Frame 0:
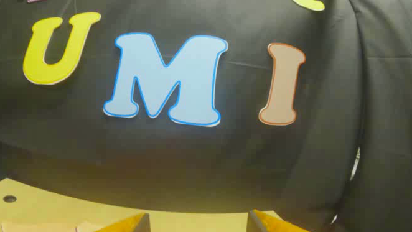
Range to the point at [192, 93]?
57.5 centimeters.

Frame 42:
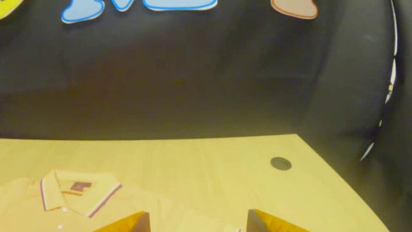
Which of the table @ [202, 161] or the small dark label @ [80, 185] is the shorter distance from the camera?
The small dark label.

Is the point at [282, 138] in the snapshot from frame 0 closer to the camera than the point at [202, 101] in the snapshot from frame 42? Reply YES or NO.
NO.

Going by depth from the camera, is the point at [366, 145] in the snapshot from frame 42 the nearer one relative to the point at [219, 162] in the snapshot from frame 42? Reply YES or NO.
NO.

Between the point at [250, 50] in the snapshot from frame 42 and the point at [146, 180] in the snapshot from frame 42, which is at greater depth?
The point at [250, 50] in the snapshot from frame 42.

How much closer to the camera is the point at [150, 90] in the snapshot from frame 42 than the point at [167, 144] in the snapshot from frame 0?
13.7 centimeters.

